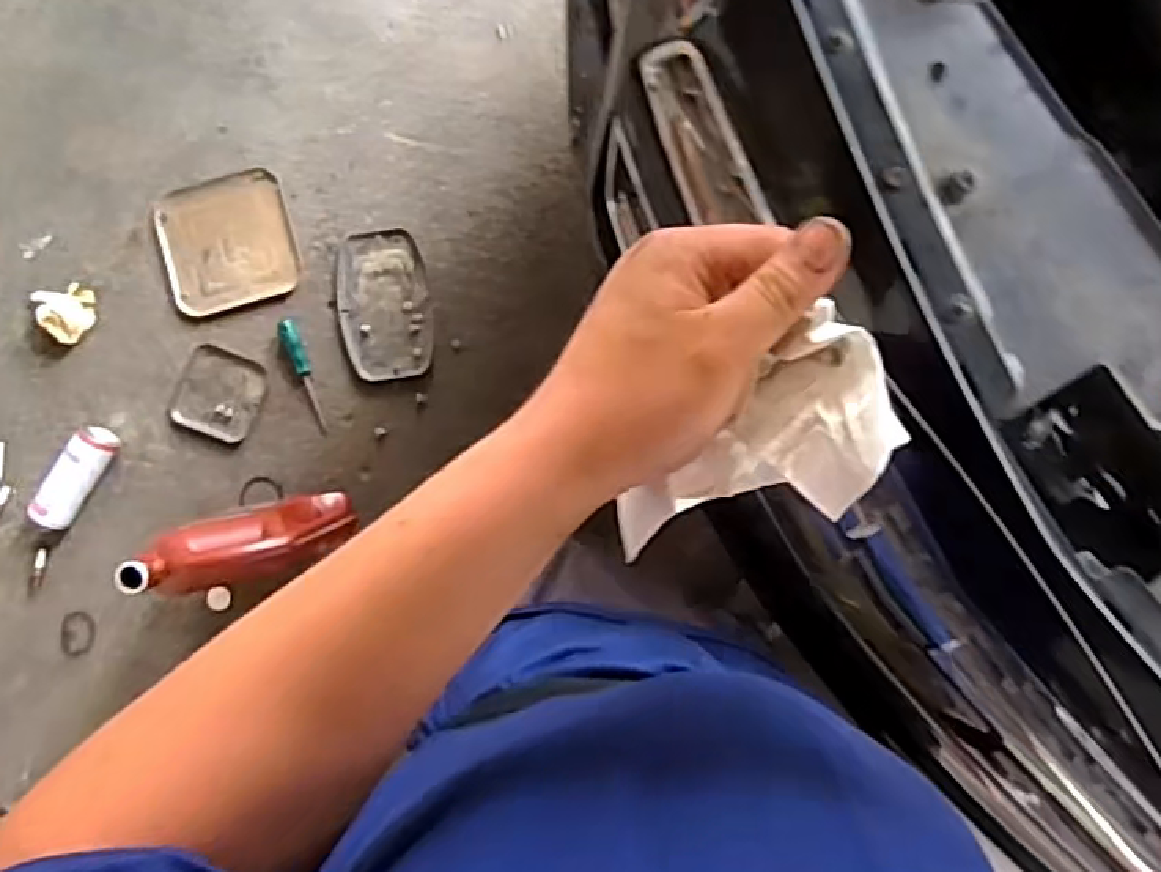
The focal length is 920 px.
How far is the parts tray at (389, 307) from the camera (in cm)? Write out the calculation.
Edge pixels: (372, 231), (392, 385)
True size across the line of sight ≈ 25.4 cm
Size in pixels = √((392 - 372)² + (385 - 231)²) = 155 px
Distance from the camera = focal length · true size / size in pixels = 920 · 25.4 / 155 = 150.8 cm
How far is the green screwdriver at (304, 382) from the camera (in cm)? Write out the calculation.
Edge pixels: (284, 317), (323, 434)
True size across the line of sight ≈ 20.2 cm
Size in pixels = √((323 - 284)² + (434 - 317)²) = 123 px
Distance from the camera = focal length · true size / size in pixels = 920 · 20.2 / 123 = 151.1 cm
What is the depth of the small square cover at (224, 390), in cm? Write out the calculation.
Edge pixels: (235, 352), (200, 439)
True size across the line of sight ≈ 15.4 cm
Size in pixels = √((235 - 200)² + (439 - 352)²) = 94 px
Distance from the camera = focal length · true size / size in pixels = 920 · 15.4 / 94 = 150.7 cm
